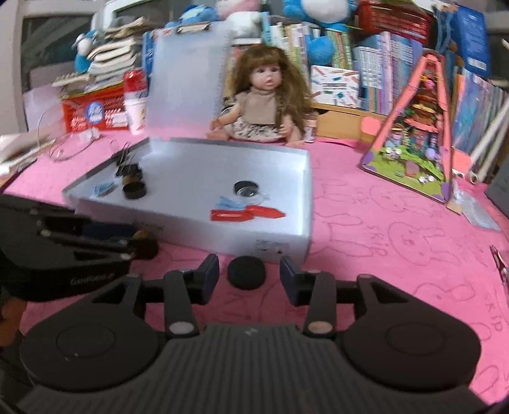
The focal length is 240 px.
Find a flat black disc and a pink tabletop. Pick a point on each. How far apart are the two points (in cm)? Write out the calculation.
Flat black disc: at (245, 273), depth ≈ 19.1 cm
Pink tabletop: at (381, 248), depth ≈ 22.8 cm
Gap in the image plane ≈ 14.7 cm
Depth gap = 22.8 - 19.1 = 3.7 cm
Distance = √(gap in the image plane² + depth gap²) = √(14.7² + 3.7²) = 15.2 cm
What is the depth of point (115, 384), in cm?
3.2
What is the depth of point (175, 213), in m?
0.266
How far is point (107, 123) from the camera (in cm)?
64.4
